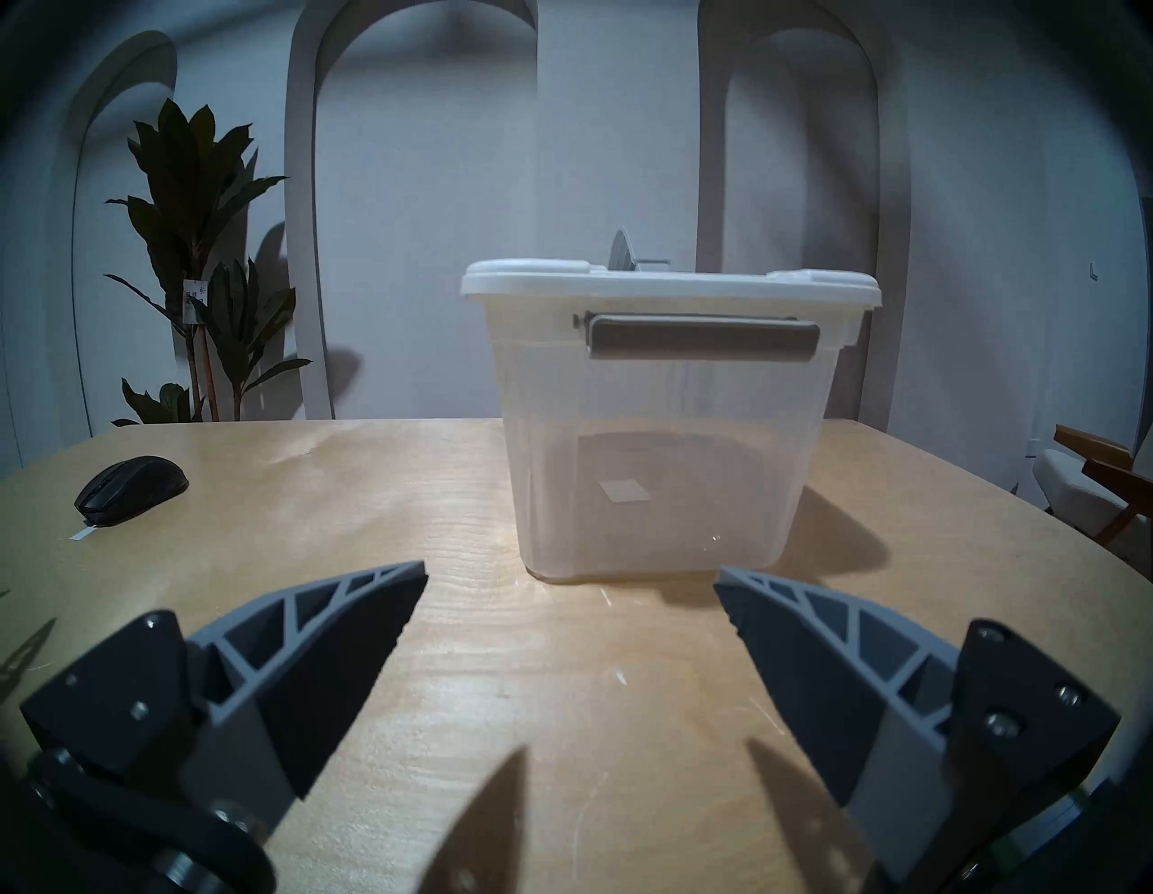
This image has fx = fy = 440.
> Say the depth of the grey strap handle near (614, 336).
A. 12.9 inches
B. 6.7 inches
B
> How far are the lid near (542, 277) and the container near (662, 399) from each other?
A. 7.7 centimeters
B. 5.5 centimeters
A
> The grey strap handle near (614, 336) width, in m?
0.018 meters
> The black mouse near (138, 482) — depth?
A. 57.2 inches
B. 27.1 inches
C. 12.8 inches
C
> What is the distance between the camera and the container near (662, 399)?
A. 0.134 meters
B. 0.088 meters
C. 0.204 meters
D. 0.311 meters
C
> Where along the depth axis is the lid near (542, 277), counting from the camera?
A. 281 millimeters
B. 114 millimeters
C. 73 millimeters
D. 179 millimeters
D
